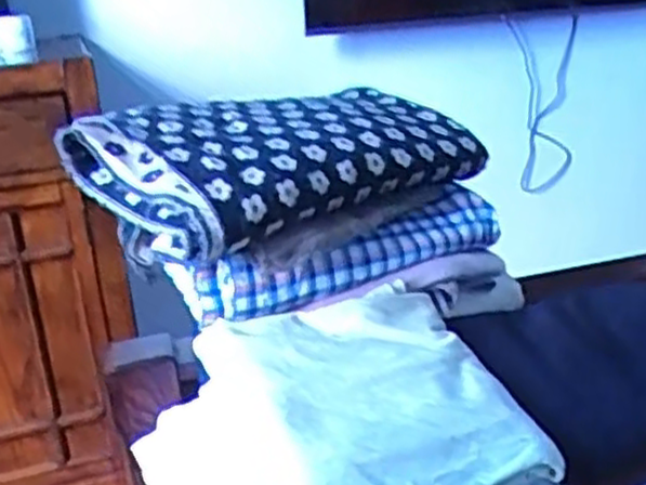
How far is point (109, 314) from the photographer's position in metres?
1.43

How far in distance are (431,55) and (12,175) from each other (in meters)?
1.20

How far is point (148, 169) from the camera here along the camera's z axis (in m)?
0.67

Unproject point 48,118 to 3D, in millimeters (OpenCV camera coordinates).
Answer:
(-439, -198, 1346)

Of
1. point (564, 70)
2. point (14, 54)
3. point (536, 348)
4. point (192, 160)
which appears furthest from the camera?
point (564, 70)

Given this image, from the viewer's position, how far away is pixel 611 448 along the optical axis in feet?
2.06

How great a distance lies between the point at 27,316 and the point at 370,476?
1031mm

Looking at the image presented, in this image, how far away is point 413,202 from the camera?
2.419ft

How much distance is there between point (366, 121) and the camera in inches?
29.52

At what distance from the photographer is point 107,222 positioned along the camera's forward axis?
1.43m

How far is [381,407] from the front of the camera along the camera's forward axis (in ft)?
1.89

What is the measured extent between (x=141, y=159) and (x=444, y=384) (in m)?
0.30

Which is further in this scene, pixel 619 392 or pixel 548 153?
pixel 548 153

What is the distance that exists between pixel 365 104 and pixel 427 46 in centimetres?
146.6

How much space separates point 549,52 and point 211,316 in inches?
59.30

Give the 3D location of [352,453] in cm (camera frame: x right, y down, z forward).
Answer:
(1.9, 13.5, 53.2)

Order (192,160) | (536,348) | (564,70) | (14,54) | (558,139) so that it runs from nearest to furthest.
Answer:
(192,160) → (536,348) → (14,54) → (564,70) → (558,139)

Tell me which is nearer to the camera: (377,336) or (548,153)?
(377,336)

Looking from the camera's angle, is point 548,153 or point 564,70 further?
point 548,153

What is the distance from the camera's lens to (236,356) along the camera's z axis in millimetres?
614

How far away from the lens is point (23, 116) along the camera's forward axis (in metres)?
1.36

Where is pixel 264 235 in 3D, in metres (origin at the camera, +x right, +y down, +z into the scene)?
(-0.044, -0.005, 0.626)

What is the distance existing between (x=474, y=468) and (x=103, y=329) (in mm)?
1011
